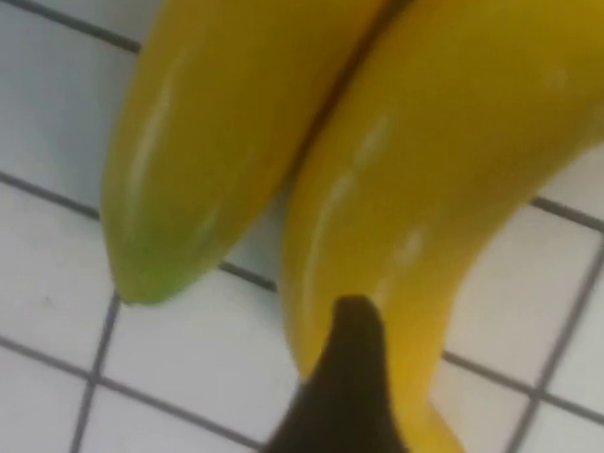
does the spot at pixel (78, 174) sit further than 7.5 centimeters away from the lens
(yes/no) Yes.
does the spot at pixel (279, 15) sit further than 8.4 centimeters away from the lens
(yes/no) Yes.
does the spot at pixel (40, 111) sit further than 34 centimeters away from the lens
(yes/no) No.
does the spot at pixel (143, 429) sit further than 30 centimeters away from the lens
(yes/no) No.
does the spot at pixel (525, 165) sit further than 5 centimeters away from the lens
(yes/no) Yes.
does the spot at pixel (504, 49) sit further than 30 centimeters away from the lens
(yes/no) No.
